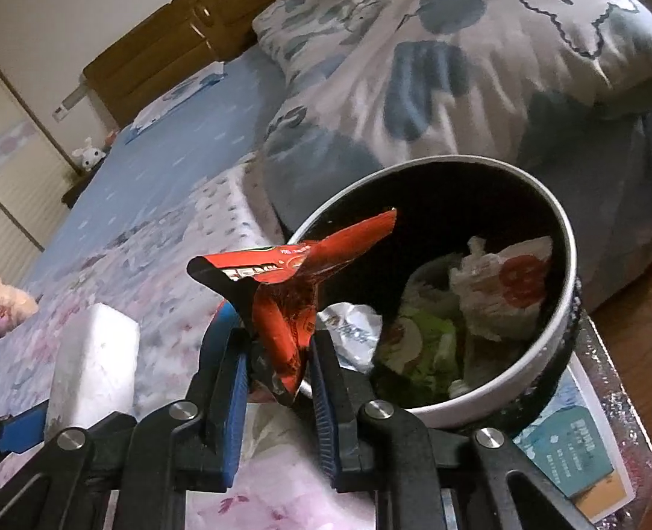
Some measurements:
Operator: What depth would a depth sensor at the camera report for point (255, 517), in feet?
Robot: That's 0.5 feet.
Operator: Is it the case that point (528, 3) lies farther from the camera than point (225, 92)? Yes or no?
Robot: no
Operator: Estimate depth: point (26, 126). [feet]
Robot: Roughly 6.1 feet.
Operator: Could you check if point (155, 121) is closer to the camera than 12 feet? Yes or no?
Robot: yes
Operator: Quick check: how far is point (225, 92) from point (528, 3), in feet?
Robot: Best guess: 4.3 feet.
Operator: Give the depth of point (62, 199) relative to the camera. [feet]
Robot: About 6.9 feet.
Operator: Where along the depth axis is point (441, 147), counting from the camera, in feet?
Robot: About 1.1 feet from the camera.
